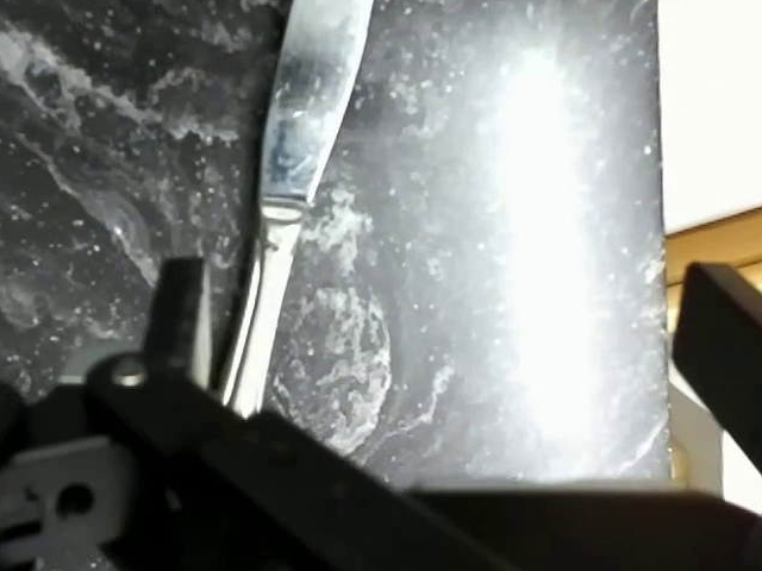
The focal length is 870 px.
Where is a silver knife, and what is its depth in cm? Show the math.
Location: (328, 17)
Endpoints: (274, 87), (347, 101)
Apparent size = √((347 - 274)² + (101 - 87)²) = 74 px
Actual size ≈ 2.0 cm
Distance = focal length × actual size / apparent size = 870 × 2.0 / 74 = 23.5 cm
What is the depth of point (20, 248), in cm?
22.5
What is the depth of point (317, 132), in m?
0.23
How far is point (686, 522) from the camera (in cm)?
9.2
